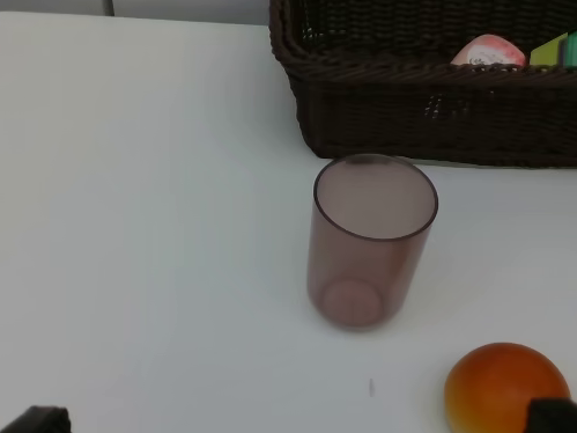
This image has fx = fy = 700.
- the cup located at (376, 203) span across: 6.6 centimeters
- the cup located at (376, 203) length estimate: 10.9 centimeters
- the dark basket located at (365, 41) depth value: 64.5 centimeters
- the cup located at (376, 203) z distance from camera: 43.5 centimeters
